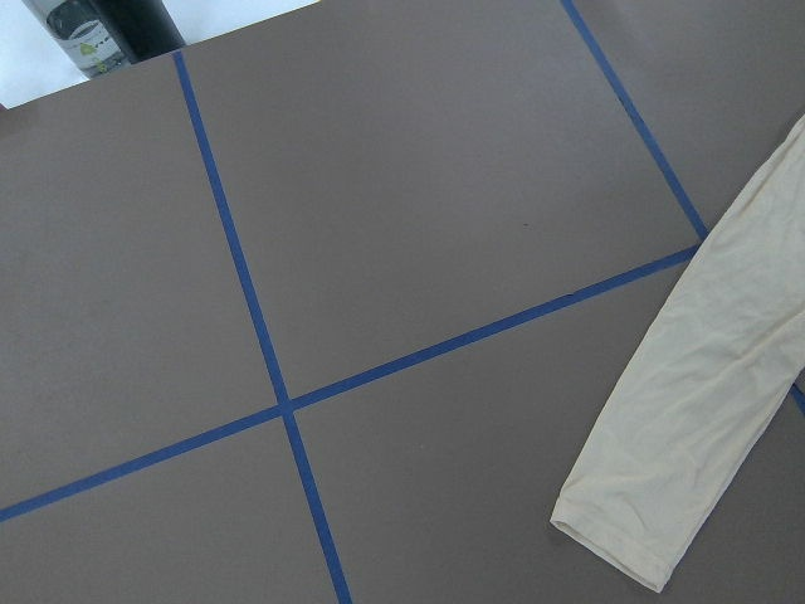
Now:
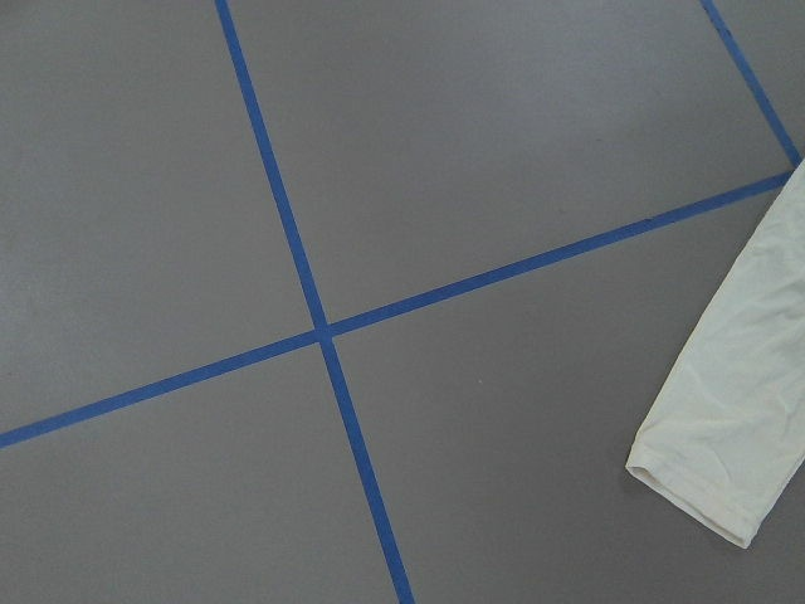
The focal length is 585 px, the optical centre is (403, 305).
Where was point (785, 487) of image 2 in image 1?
[695, 535]
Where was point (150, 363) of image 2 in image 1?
[136, 439]
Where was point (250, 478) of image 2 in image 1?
[223, 540]
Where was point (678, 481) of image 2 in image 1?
[597, 532]
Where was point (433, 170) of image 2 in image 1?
[380, 258]
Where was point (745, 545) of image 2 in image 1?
[658, 589]
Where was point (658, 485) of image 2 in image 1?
[580, 536]
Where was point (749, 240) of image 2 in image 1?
[660, 310]
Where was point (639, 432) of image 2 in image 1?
[562, 489]
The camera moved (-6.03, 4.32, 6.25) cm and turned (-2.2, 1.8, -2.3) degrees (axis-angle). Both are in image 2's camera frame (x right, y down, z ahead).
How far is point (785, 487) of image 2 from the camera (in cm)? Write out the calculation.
Same point in image 1: (695, 535)
Lens distortion: small
With the camera's turn undone = (695, 535) rotated by (2.2, -1.8, 2.3) degrees = (660, 517)
Parallax in x = 660 - 785 = -125 px
Pixels from centre = 660 - 403 = 257 px
Depth = (focal length × move right - pixels from centre × move ahead) / parallax = (585 × (-6.03) - 257 × 6.25) / (-125) = (-3527.55 - 1606.25) / (-125) = -5133.8 / (-125) = 41.1 cm
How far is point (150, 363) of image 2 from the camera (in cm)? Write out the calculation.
Same point in image 1: (136, 439)
Lens distortion: small
With the camera's turn undone = (136, 439) rotated by (2.2, -1.8, 2.3) degrees = (111, 406)
Parallax in y = 406 - 363 = 43 px
Pixels from centre = 406 - 305 = 101 px
Depth = (focal length × move down - pixels from centre × move ahead) / parallax = (585 × 4.32 - 101 × 6.25) / 43 = (2527.2 - 631.25) / 43 = 1895.95 / 43 = 44.1 cm
